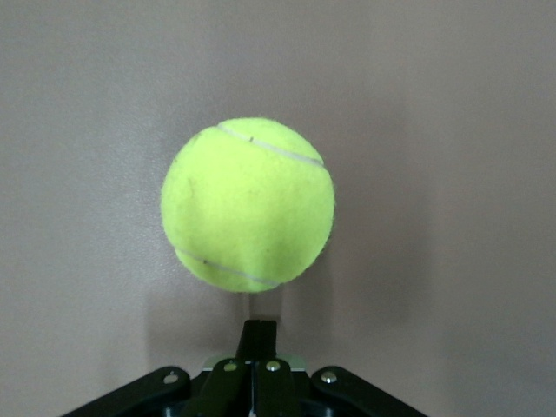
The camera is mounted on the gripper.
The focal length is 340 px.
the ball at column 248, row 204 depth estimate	107 millimetres
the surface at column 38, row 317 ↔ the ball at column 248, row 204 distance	117 millimetres
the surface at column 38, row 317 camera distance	149 millimetres
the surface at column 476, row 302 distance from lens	168 millimetres
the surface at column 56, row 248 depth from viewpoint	150 millimetres
